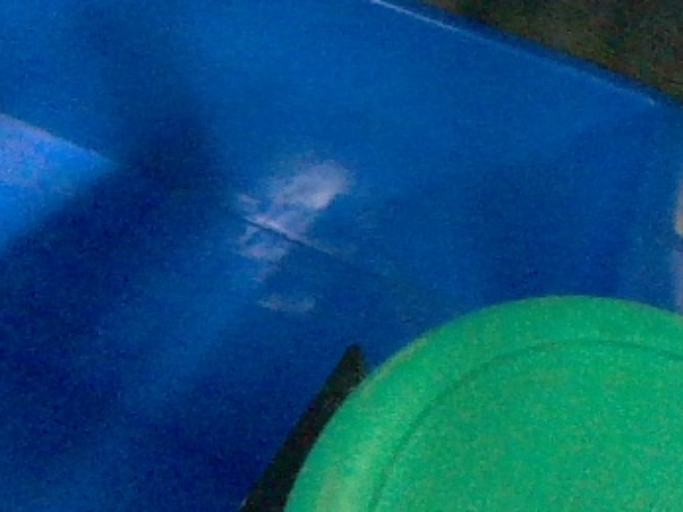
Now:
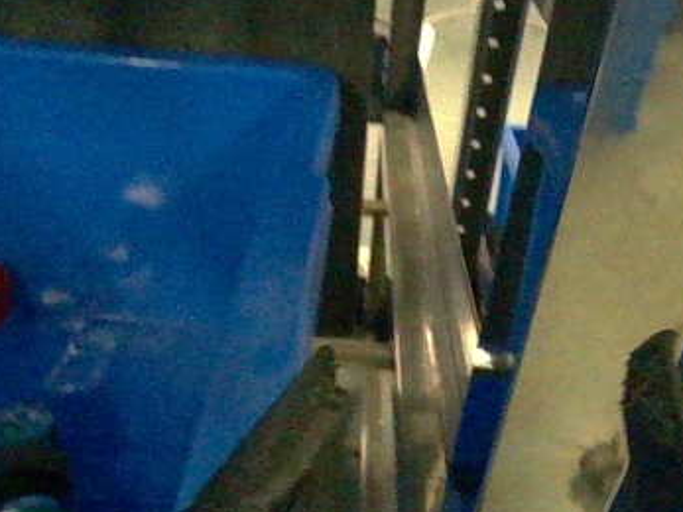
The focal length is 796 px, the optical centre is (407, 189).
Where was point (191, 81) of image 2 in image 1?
[538, 74]
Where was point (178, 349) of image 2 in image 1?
[427, 321]
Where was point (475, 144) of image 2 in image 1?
out of view
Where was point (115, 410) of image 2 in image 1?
[361, 364]
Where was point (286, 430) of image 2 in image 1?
on the gripper
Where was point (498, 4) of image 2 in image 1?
out of view
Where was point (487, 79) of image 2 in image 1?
out of view
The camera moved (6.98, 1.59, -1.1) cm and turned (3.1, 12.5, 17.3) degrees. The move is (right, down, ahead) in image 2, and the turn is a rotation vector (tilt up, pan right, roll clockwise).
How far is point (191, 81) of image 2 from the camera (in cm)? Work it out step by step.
Same point in image 1: (538, 74)
Lens distortion: small
Corrected for the turn = (538, 74) rotated by (-3.1, -12.5, -17.3) degrees = (332, 111)
Disparity in x = 332 - 191 = 141 px
Pixels from centre = 332 - 407 = -75 px
Depth = (focal length · move right - pixels from centre · move ahead) / disparity = (796 · 6.98 - (-75) · (-1.1)) / 141 = (5556.08 - 82.5) / 141 = 5473.58 / 141 = 38.8 cm
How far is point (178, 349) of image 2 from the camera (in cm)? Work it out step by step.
Same point in image 1: (427, 321)
Lens distortion: small
Corrected for the turn = (427, 321) rotated by (-3.1, -12.5, -17.3) degrees = (300, 381)
Disparity in x = 300 - 178 = 122 px
Pixels from centre = 300 - 407 = -107 px
Depth = (focal length · move right - pixels from centre · move ahead) / disparity = (796 · 6.98 - (-107) · (-1.1)) / 122 = (5556.08 - 117.7) / 122 = 5438.38 / 122 = 44.6 cm
